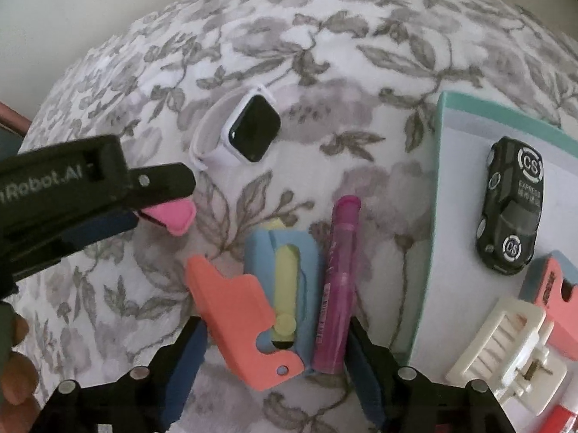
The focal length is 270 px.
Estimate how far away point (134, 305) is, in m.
0.170
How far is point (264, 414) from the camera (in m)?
0.128
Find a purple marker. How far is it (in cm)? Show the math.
Location: (336, 284)
Endpoints: (324, 282), (355, 286)
Span in pixels = √((355 - 324)² + (286 - 282)²) = 31 px
Physical span ≈ 1.3 cm
Depth = focal length · physical span / span in pixels = 270 · 1.3 / 31 = 11.3 cm
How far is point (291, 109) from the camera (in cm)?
15.6
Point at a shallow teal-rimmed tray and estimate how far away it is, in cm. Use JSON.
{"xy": [442, 250], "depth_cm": 11.1}
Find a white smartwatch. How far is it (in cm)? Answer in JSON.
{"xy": [242, 130], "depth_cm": 13.5}
